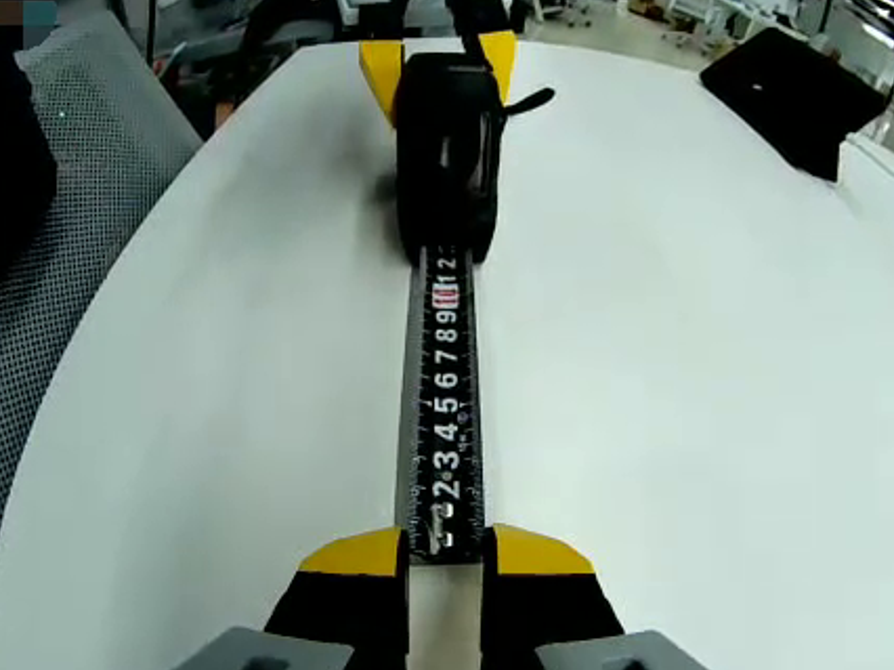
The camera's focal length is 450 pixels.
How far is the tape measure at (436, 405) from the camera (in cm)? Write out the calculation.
Physical span ≈ 2.5 cm
Edges: (403, 405), (479, 405)
Span in pixels = 479 - 403 = 76 px
Depth = focal length * physical span / span in pixels = 450 * 2.5 / 76 = 14.8 cm
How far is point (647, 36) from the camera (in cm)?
331.9
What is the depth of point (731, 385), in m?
0.169
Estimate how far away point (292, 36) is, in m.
0.934
